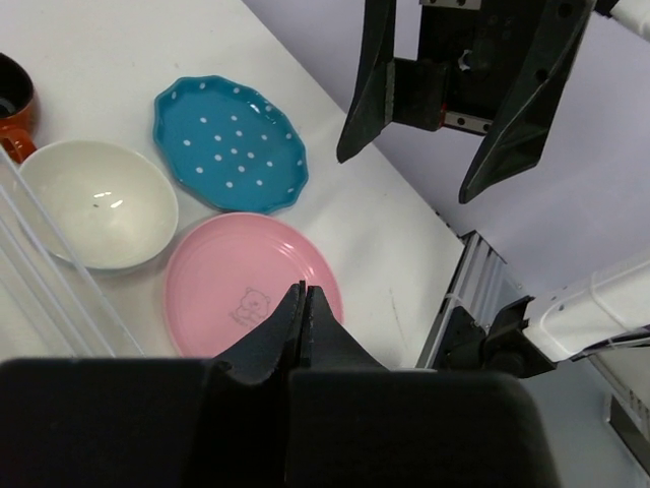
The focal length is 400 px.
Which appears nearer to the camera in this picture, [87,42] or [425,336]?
[87,42]

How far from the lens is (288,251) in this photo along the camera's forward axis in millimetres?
464

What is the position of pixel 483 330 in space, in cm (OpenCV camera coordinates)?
(25.3, 13.3, 62.5)

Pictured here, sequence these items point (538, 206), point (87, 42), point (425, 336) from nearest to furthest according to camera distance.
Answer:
point (87, 42) < point (425, 336) < point (538, 206)

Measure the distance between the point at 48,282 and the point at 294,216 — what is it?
0.273 m

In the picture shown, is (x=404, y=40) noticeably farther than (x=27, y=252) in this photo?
Yes

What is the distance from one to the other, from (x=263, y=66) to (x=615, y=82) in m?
0.487

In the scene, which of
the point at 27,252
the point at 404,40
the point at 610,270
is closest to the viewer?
the point at 27,252

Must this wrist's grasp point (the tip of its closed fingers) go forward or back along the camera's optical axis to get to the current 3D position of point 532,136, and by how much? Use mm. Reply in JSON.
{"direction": "forward", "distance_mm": 102}

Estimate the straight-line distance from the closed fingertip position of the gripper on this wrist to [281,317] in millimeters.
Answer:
43

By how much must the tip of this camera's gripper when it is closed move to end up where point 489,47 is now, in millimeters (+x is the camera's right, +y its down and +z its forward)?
(113, -146, 105)

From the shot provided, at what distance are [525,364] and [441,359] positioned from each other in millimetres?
117

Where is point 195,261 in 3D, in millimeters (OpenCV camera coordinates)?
(-128, 15, 398)

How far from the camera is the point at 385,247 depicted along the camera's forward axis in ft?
1.925

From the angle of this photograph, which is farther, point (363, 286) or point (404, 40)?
point (404, 40)

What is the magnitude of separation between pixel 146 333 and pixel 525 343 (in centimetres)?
39.3

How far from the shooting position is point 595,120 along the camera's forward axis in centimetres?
55.6

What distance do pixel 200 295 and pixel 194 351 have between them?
5.6cm

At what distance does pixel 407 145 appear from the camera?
27.98 inches

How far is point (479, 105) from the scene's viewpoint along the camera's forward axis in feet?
0.939

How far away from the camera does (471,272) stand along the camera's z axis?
0.686m

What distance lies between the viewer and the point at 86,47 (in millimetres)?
438

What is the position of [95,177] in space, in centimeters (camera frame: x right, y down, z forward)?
(-20.4, -6.2, 35.3)

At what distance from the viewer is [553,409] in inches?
25.80

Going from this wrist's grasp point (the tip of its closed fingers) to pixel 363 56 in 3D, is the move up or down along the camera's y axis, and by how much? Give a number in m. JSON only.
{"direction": "up", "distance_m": 0.150}

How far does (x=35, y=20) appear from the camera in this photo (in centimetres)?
41.5

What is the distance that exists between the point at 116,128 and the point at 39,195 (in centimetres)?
14.2
